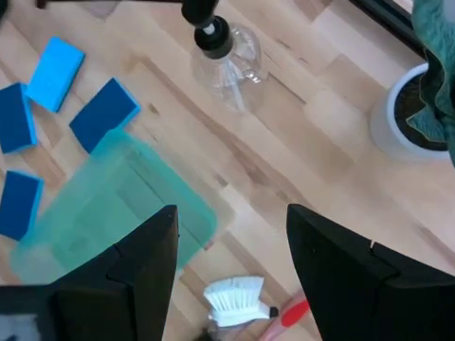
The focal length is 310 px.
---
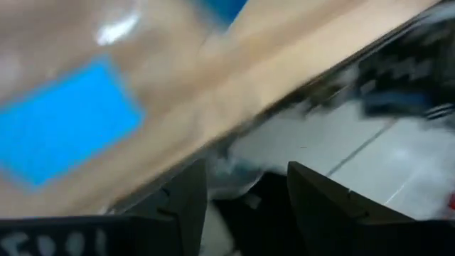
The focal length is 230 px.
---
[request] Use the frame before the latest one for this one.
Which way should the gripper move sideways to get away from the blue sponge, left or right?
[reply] right
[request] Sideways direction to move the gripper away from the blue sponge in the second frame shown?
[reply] right
